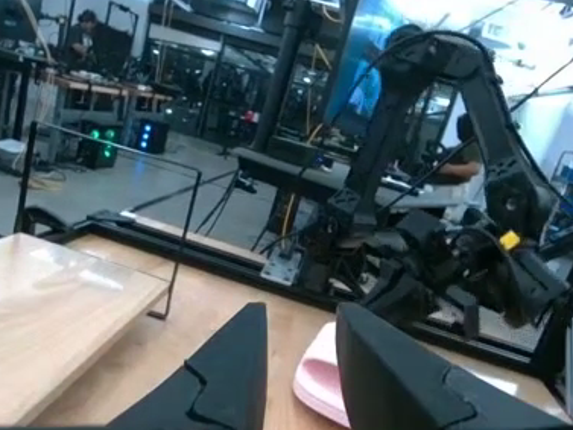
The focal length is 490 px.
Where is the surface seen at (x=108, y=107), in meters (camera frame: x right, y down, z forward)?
(-1.642, -0.991, 4.500)

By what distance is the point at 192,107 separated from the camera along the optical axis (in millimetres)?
4744

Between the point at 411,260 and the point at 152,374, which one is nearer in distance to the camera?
the point at 152,374

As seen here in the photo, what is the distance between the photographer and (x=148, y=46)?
15.588ft

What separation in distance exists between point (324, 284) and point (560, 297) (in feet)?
1.06

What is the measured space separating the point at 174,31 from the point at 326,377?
486.5cm

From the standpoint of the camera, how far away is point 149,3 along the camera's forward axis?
15.697 ft

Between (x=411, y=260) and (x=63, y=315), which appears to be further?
(x=411, y=260)

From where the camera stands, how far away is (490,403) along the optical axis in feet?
0.21

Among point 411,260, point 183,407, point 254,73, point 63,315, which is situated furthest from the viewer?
point 254,73

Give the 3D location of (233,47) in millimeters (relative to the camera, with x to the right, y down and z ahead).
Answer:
(-501, -1546, 4632)

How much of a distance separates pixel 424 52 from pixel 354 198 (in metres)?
0.21

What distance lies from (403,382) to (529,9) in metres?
4.95

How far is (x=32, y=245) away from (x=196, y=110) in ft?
14.31

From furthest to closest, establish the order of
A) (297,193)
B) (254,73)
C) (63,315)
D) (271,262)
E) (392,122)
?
(254,73) → (297,193) → (271,262) → (392,122) → (63,315)

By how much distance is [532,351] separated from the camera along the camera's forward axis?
754mm

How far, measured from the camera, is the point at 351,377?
9.2 cm

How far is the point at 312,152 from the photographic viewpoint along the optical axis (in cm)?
123.2

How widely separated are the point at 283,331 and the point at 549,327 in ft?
1.32

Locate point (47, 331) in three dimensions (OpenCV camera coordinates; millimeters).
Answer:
(-195, 96, 386)

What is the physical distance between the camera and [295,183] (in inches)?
46.55

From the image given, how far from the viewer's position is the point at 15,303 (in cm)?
41.3

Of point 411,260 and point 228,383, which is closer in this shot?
point 228,383
